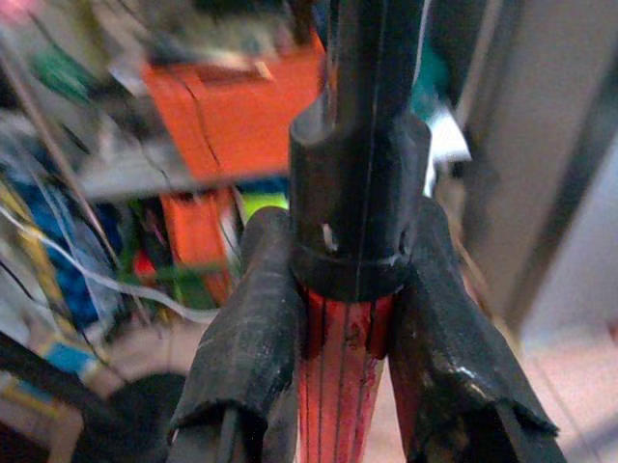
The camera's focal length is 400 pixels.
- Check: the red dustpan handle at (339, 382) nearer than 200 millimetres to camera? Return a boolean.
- True
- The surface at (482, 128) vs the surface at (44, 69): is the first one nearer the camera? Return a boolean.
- False
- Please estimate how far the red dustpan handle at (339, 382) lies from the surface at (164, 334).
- 1067 millimetres.
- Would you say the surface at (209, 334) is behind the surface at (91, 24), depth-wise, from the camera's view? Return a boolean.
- False
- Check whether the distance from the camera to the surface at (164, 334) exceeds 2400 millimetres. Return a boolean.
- False
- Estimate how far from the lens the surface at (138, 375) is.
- 961 millimetres.
